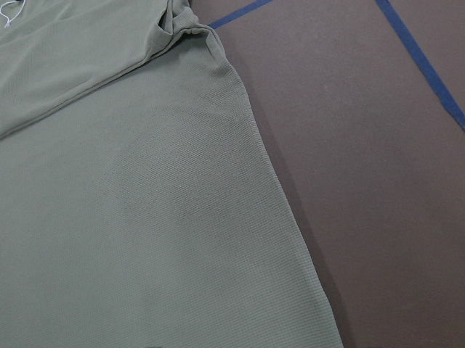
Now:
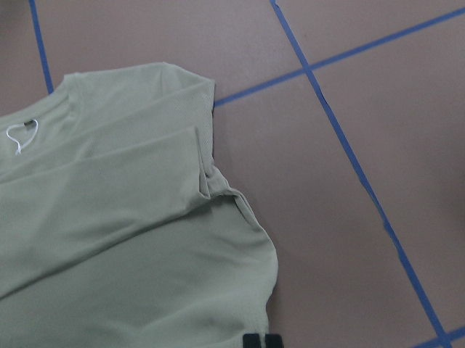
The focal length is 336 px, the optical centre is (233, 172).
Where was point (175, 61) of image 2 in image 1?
out of view
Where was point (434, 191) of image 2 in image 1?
out of view
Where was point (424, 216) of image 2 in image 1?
out of view
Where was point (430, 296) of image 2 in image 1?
out of view
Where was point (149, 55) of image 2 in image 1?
out of view
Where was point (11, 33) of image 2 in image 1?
out of view
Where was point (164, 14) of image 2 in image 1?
out of view
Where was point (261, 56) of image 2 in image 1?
out of view
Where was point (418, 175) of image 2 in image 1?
out of view
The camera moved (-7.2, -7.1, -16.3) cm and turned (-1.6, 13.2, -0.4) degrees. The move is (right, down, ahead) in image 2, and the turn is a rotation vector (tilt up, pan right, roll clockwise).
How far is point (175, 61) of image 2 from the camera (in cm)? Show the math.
In image 1: out of view, so can't triangulate
Depth ≈ 53.9 cm
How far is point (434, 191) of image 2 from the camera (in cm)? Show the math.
In image 1: out of view, so can't triangulate
Depth ≈ 44.4 cm
